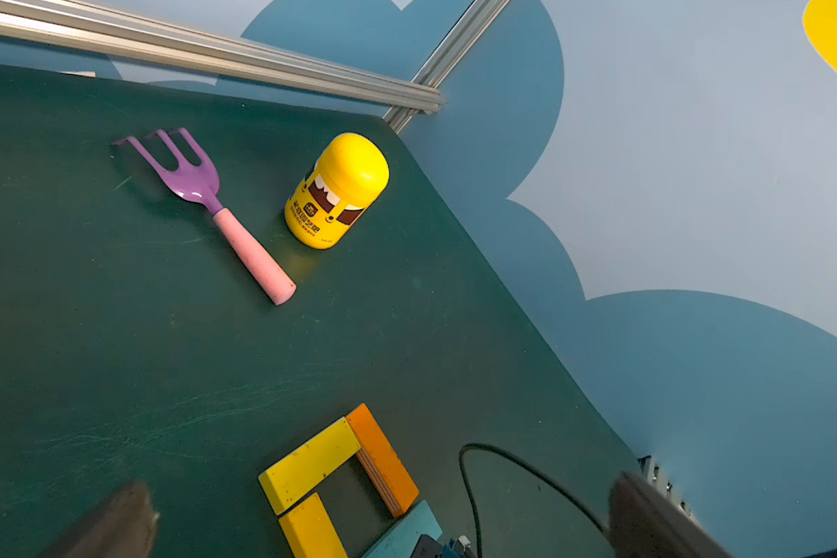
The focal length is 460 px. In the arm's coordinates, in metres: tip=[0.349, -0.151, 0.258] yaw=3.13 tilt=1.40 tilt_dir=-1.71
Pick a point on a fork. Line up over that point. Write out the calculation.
Fork: pixel (195, 184)
Going straight down, the gripper lands: below the image
Offset right in the image ~ -0.049 m
Offset up in the image ~ 0.302 m
Image right, in the arm's axes = (cos(yaw), sin(yaw)) = (cos(3.13), sin(3.13)) = (-1.000, 0.012)
Image up, in the arm's axes = (-sin(yaw), cos(yaw)) = (-0.012, -1.000)
Move = offset right * image right + offset up * image up = -0.049 * (-1.000, 0.012) + 0.302 * (-0.012, -1.000) = (0.045, -0.303) m
Goal = tip + move = (0.349, -0.151) + (0.045, -0.303) = (0.394, -0.454) m
Length of the move = sqrt(0.045**2 + (-0.303)**2) = 0.306 m
Already lined up (within 0.02 m)? 0.306 >= 0.02, so no
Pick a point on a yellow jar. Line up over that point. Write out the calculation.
Yellow jar: pixel (338, 192)
Going straight down, the gripper lands: below the image
Offset right in the image ~ 0.068 m
Offset up in the image ~ 0.320 m
Image right, in the arm's axes = (cos(yaw), sin(yaw)) = (cos(3.13), sin(3.13)) = (-1.000, 0.012)
Image up, in the arm's axes = (-sin(yaw), cos(yaw)) = (-0.012, -1.000)
Move = offset right * image right + offset up * image up = 0.068 * (-1.000, 0.012) + 0.320 * (-0.012, -1.000) = (-0.072, -0.319) m
Goal = tip + move = (0.349, -0.151) + (-0.072, -0.319) = (0.277, -0.470) m
Length of the move = sqrt((-0.072)**2 + (-0.319)**2) = 0.327 m
Already lined up (within 0.02 m)? 0.327 >= 0.02, so no
